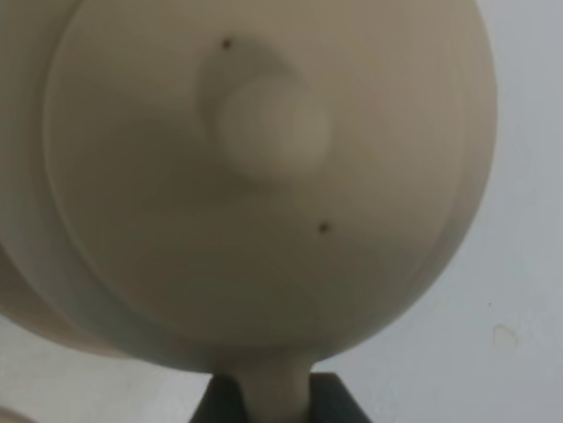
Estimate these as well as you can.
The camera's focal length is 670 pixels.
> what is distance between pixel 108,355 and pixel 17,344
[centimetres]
about 2.1 cm
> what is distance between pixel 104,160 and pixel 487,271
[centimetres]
about 11.6 cm
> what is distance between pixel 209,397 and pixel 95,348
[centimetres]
about 6.1 cm
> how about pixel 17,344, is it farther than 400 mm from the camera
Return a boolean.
false
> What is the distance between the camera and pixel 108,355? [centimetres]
about 15.9 cm
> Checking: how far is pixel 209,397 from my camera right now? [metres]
about 0.106 m
